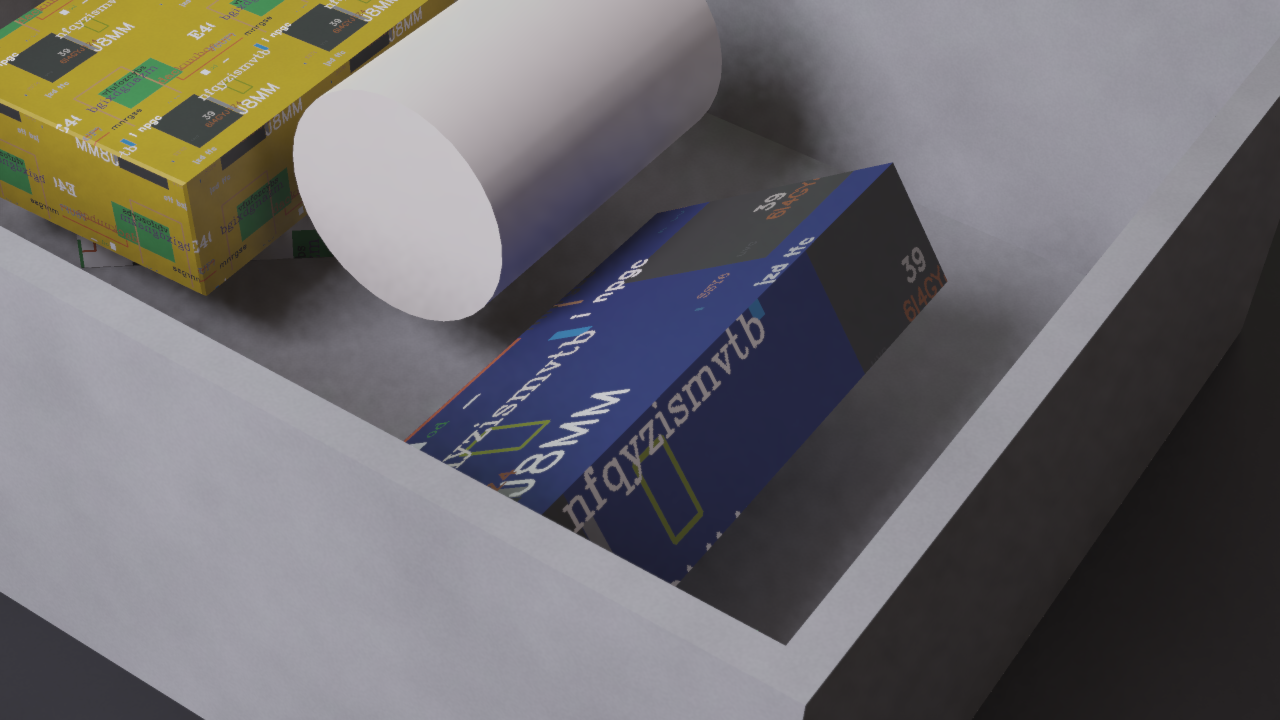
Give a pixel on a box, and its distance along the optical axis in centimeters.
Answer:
(693, 364), 49.2 centimeters

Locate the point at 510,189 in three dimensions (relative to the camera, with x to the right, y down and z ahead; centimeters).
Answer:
(-3.4, -4.4, 54.4)

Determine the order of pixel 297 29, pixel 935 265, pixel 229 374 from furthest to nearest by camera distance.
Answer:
pixel 297 29, pixel 935 265, pixel 229 374

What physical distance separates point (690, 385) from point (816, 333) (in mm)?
50

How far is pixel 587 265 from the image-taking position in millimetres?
645

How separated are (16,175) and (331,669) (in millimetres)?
214

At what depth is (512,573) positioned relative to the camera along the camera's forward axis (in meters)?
0.40

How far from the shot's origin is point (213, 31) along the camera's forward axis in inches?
23.90

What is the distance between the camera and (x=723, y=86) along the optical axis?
0.70m

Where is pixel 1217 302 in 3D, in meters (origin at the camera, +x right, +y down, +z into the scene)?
(0.161, -0.016, 0.583)

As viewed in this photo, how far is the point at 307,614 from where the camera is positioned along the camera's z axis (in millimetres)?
455

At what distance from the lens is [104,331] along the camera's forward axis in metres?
0.44

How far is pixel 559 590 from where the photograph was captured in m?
0.40

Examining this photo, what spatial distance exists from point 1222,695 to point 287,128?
29.4 cm

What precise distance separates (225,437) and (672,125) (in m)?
0.21

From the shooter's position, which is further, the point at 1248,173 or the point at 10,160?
the point at 10,160

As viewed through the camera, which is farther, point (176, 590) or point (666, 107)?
point (666, 107)

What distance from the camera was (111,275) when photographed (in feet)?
2.06
